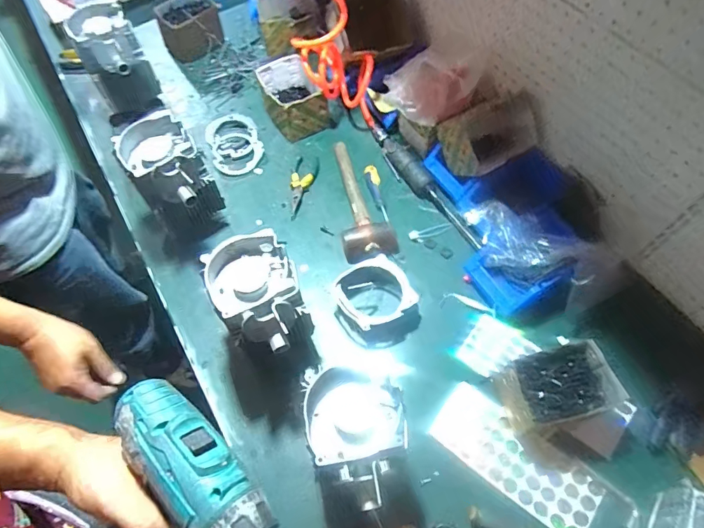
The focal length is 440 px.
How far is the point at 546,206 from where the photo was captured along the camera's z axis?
2.549 ft

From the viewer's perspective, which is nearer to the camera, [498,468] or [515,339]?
[498,468]

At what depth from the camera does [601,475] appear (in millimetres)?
646

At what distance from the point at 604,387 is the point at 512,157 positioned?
44.6cm

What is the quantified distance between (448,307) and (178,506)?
61.0cm

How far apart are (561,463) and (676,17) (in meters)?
0.620

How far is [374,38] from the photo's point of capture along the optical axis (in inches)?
41.76

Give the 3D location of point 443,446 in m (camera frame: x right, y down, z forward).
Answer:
(0.139, 0.277, 0.660)

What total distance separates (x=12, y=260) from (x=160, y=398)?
532 millimetres

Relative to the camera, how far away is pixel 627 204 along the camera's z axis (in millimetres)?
766

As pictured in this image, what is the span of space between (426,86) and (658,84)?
1.146 feet

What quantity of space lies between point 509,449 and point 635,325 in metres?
0.293

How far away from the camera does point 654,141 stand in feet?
2.219

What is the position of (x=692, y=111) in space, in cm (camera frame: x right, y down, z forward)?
(45.7, -20.4, 61.7)

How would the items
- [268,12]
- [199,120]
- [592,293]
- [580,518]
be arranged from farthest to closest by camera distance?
[268,12] > [199,120] > [592,293] > [580,518]

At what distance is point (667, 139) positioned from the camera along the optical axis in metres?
0.660

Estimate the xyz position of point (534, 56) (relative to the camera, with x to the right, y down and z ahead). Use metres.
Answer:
(0.318, -0.362, 0.798)

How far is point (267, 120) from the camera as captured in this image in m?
1.027

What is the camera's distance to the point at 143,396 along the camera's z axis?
0.989 ft

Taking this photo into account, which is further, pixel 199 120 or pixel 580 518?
pixel 199 120

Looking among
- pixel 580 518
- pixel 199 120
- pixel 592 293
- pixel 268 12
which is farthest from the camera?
pixel 268 12

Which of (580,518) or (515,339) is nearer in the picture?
(580,518)

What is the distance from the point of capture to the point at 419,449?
2.187 feet
